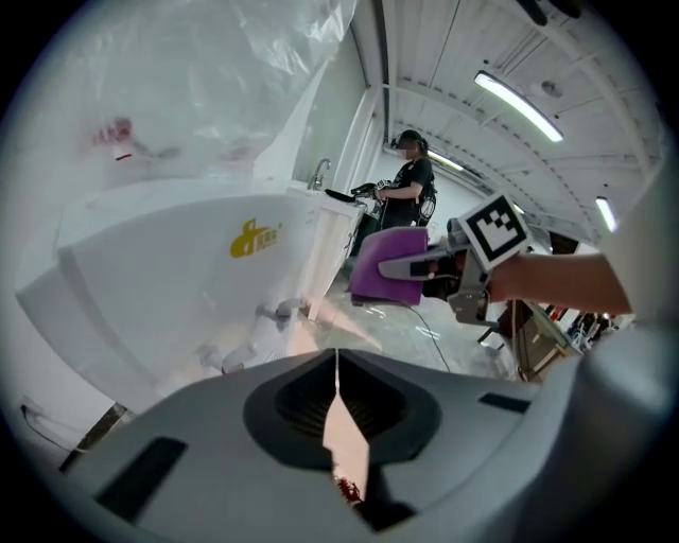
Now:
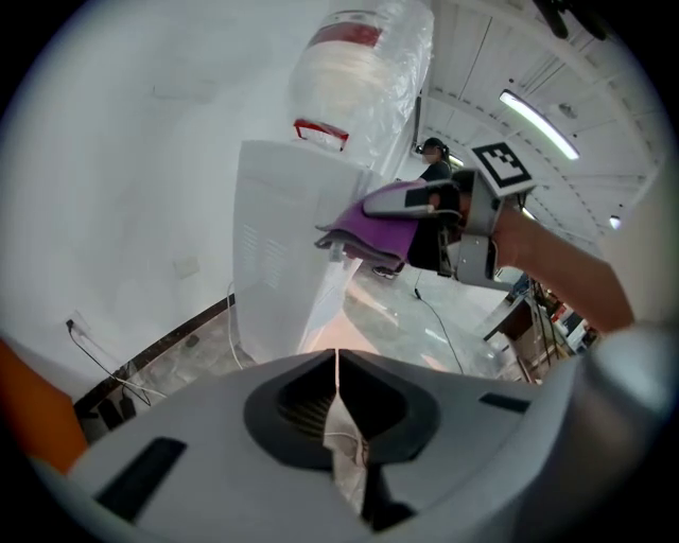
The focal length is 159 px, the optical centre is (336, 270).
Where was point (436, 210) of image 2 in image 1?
moved
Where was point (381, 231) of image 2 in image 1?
moved
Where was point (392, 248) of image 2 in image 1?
moved
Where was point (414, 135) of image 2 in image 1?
[385, 130]
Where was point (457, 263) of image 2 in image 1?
moved
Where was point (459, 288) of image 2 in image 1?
hidden
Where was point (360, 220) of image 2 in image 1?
moved
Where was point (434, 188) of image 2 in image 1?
moved
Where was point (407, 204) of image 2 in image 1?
moved
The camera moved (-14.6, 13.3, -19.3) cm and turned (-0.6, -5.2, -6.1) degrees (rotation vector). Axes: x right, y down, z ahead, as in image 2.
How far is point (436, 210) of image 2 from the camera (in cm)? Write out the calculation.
Same point in image 1: it moved, so can't triangulate
Depth by eye ≈ 13.7 cm
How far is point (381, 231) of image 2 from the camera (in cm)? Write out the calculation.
Same point in image 1: it moved, so can't triangulate
Depth by eye ≈ 17.1 cm
